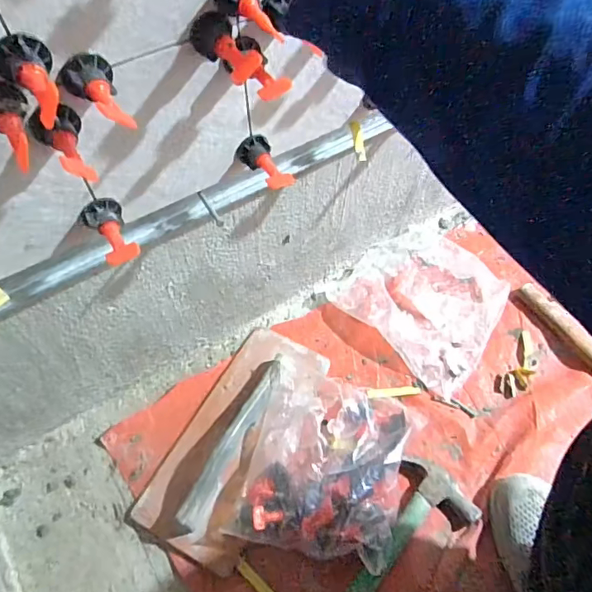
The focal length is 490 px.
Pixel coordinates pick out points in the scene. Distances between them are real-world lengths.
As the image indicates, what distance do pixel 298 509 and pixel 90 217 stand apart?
1.469ft

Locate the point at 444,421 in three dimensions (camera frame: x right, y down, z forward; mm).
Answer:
(222, 184, 743)

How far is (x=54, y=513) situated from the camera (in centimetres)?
68.9

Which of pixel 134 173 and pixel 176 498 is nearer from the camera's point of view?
pixel 134 173

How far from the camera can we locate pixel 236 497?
68.5cm

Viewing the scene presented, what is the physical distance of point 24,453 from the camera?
2.324 ft

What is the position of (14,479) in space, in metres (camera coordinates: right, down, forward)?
(-0.378, 0.245, 0.705)

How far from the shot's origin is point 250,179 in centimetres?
52.8

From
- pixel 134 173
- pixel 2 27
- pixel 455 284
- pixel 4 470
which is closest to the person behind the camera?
pixel 2 27

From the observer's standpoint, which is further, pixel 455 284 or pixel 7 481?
pixel 455 284

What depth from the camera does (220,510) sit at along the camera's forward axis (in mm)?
679

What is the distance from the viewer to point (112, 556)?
66.5 centimetres

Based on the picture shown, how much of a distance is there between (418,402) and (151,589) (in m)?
0.426

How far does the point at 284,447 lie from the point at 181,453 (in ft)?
0.481

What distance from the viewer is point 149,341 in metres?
0.684

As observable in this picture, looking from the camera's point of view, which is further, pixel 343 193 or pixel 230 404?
pixel 230 404

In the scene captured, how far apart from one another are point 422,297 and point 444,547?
0.365 metres

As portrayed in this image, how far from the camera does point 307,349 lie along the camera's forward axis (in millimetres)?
794

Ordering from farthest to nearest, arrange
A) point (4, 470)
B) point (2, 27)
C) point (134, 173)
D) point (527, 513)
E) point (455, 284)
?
point (455, 284) → point (4, 470) → point (527, 513) → point (134, 173) → point (2, 27)

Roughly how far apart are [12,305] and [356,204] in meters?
0.452

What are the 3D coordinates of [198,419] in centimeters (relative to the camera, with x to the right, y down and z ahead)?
(-14.1, 17.7, 74.3)

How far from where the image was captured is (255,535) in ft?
2.082

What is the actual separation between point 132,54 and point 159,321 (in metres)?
0.384
